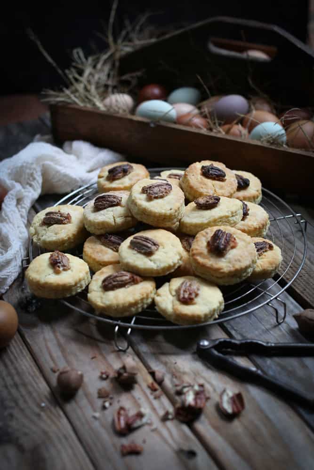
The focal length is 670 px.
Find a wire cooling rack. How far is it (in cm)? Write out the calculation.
Pixel: (232, 294)
Opposite edges: (30, 261), (303, 259)
Size in pixels = √((303 − 30)² + (261 − 259)²) = 273 px
Physical size ≈ 29.8 cm
Distance = focal length × physical size / size in pixels = 670 × 29.8 / 273 = 73.1 cm
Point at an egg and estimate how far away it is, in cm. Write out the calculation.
Pixel: (157, 110)
Opposite edges: (136, 107), (176, 113)
Size in pixels = √((176 − 136)² + (113 − 107)²) = 40 px
Physical size ≈ 5.3 cm
Distance = focal length × physical size / size in pixels = 670 × 5.3 / 40 = 88.8 cm
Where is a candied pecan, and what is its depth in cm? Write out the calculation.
Pixel: (120, 280)
Opposite edges: (101, 284), (140, 277)
Size in pixels = √((140 − 101)² + (284 − 277)²) = 40 px
Physical size ≈ 3.9 cm
Distance = focal length × physical size / size in pixels = 670 × 3.9 / 40 = 65.3 cm
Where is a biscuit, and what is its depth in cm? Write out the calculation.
Pixel: (119, 295)
Opposite edges: (88, 292), (153, 297)
Size in pixels = √((153 − 88)² + (297 − 292)²) = 65 px
Physical size ≈ 6.4 cm
Distance = focal length × physical size / size in pixels = 670 × 6.4 / 65 = 66.0 cm
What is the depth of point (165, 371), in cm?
63.6
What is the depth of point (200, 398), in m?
0.608
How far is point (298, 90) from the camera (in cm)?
93.6
